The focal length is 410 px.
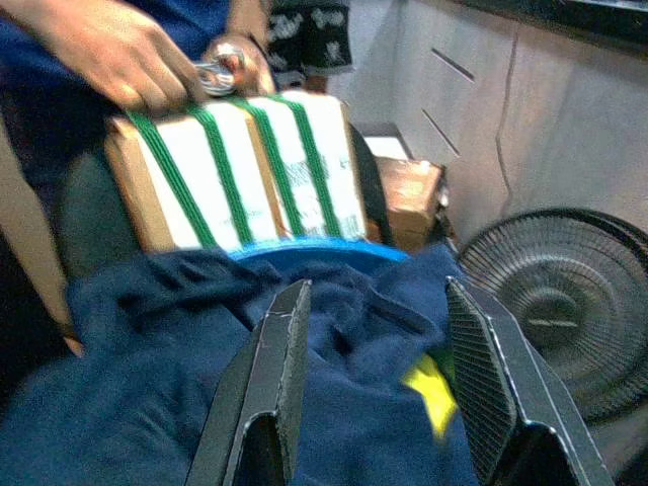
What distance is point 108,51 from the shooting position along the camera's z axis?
0.329 metres

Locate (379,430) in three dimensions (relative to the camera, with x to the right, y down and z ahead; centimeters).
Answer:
(2.8, 10.2, 22.4)

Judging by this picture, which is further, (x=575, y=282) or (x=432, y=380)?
(x=575, y=282)

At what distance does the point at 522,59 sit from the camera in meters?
0.912

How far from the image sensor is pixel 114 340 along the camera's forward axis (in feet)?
0.780

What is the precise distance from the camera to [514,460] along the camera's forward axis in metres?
0.069

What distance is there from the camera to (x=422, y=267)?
316 mm

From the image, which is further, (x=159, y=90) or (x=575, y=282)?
(x=575, y=282)

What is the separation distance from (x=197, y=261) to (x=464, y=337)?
0.811 ft

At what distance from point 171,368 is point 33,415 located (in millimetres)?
65

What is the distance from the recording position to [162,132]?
351 mm

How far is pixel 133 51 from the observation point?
33.3 cm

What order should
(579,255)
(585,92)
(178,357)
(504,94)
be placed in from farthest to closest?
(504,94) → (585,92) → (579,255) → (178,357)

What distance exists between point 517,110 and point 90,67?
882 millimetres

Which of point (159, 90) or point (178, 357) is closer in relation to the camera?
point (178, 357)

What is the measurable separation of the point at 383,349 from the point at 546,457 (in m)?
0.201

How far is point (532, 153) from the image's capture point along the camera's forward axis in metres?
0.893

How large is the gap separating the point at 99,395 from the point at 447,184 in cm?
126.3

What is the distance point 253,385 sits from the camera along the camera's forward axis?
0.071m

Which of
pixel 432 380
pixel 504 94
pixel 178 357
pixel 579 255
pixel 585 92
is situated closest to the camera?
pixel 178 357

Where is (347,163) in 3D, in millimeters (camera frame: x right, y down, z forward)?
(22, -86, 452)

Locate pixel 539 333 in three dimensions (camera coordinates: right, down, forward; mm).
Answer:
(302, 130, 588)

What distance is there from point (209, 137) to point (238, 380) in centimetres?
33.3
